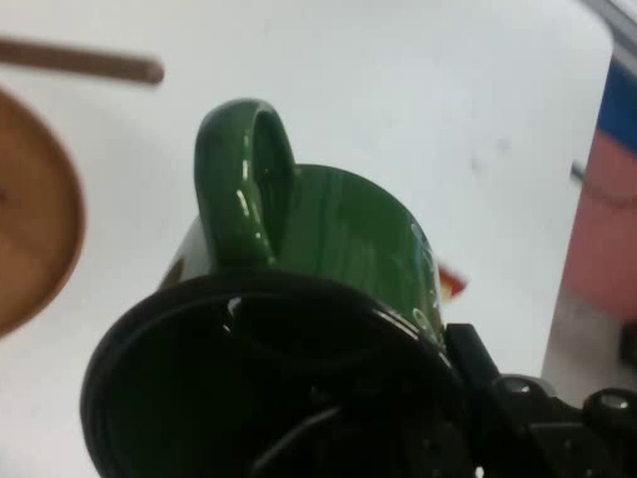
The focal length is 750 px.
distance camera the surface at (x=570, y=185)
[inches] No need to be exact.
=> Somewhere near 22 inches.
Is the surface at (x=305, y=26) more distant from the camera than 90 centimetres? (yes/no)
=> no
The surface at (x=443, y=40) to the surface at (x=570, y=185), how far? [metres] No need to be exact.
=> About 0.14 metres.
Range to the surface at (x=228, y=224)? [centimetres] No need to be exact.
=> Maybe 13 centimetres.
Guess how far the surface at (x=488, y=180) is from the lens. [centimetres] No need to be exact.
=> 52 centimetres.
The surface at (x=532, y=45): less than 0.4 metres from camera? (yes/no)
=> no
